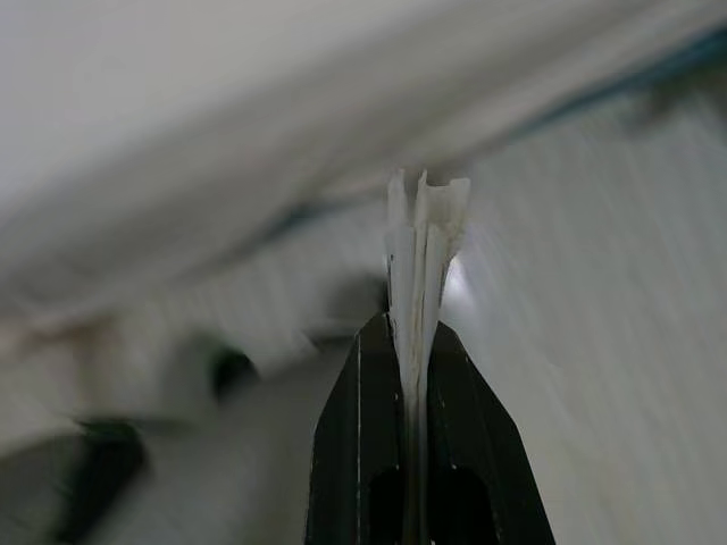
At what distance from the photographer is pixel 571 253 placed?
58.2 cm

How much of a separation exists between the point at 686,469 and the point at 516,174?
0.417 meters

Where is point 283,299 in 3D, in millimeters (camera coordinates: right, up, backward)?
(-113, -45, -645)

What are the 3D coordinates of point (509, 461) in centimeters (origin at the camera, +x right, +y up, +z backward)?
(2.1, -2.8, -6.5)

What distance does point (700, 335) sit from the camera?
1.844ft

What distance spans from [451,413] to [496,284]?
1.784 ft

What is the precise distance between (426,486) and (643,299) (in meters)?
0.604

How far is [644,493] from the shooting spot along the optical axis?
0.564 metres

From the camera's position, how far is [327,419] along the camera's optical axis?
71 millimetres

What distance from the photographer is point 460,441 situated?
66 mm

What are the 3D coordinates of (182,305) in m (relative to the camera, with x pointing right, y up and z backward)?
(-0.263, -0.056, -0.664)

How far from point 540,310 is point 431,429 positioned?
0.556 metres

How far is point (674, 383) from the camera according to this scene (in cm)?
56.3

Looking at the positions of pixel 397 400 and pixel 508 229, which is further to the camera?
pixel 508 229

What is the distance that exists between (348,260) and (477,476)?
1.894 feet

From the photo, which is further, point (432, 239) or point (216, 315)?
point (216, 315)

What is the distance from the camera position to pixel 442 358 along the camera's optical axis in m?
0.080

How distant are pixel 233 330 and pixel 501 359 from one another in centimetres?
36.6

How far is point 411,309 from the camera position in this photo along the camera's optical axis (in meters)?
0.082

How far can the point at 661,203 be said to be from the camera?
0.571 meters
